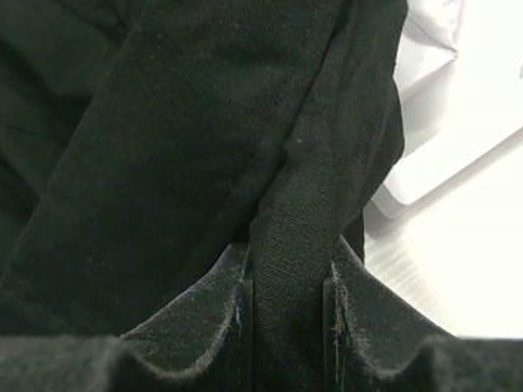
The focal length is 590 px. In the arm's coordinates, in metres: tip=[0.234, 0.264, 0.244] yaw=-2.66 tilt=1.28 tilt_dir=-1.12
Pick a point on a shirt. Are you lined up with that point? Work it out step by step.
Shirt: at (256, 79)
Spot straight below the gripper: (289, 236)
Gap right in the picture ≈ -0.010 m
Gap up in the picture ≈ 0.016 m
Picture right, in the arm's axes = (cos(yaw), sin(yaw)) = (cos(-2.66), sin(-2.66)) = (-0.886, -0.463)
Picture up, in the arm's axes = (-sin(yaw), cos(yaw)) = (0.463, -0.886)
Move = gap right × picture right + gap up × picture up = -0.010 × (-0.886, -0.463) + 0.016 × (0.463, -0.886) = (0.016, -0.010) m
Target = tip + move = (0.234, 0.264) + (0.016, -0.010) = (0.250, 0.254) m
Length of the move = √(0.016² + (-0.010)²) = 0.019 m
Lined up (within 0.02 m)? 0.019 < 0.02, so yes
